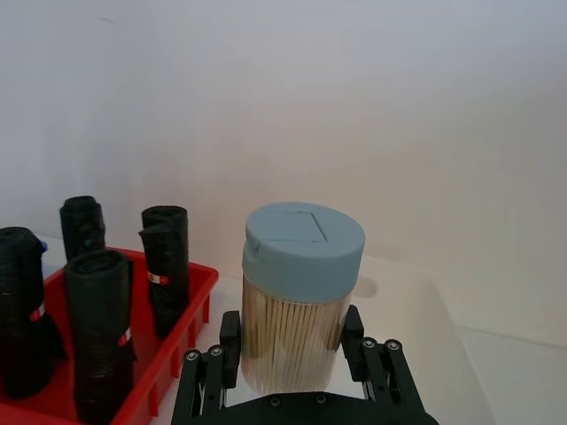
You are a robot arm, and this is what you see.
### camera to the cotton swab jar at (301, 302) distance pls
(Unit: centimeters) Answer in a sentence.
Its depth is about 11.9 cm.

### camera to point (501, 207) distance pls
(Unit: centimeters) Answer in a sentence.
Its depth is about 44.0 cm.

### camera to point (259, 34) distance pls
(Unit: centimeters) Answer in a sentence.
Its depth is about 42.1 cm.

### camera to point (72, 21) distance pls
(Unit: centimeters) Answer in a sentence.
Its depth is about 45.9 cm.

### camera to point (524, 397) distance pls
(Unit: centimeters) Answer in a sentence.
Its depth is about 40.4 cm.

